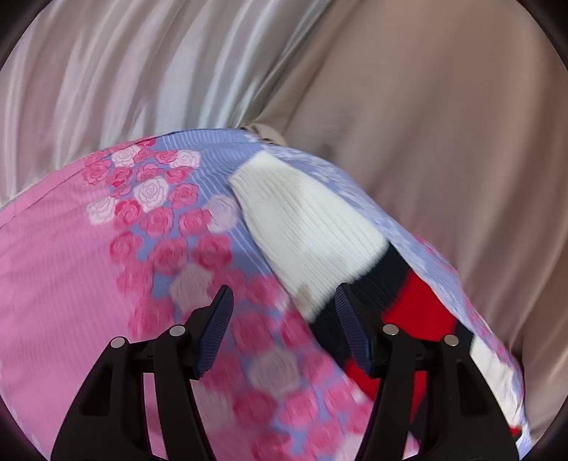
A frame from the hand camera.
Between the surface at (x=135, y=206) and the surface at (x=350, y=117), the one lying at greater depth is the surface at (x=350, y=117).
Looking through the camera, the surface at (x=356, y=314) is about 8.5 centimeters away.
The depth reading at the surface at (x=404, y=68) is 19.0 centimeters.
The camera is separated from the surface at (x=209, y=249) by 16.5 centimeters.
